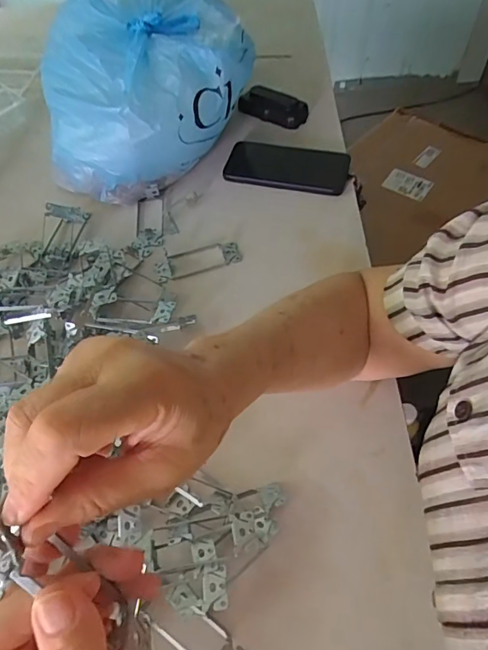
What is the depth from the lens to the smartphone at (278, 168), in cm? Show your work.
Edges: (226, 162), (349, 176)
Real size across the line of sight ≈ 17.5 cm
Apparent size = √((349 − 226)² + (176 − 162)²) = 124 px
Focal length ≈ 450 px
Depth = focal length × real size / apparent size = 450 × 17.5 / 124 = 63.5 cm
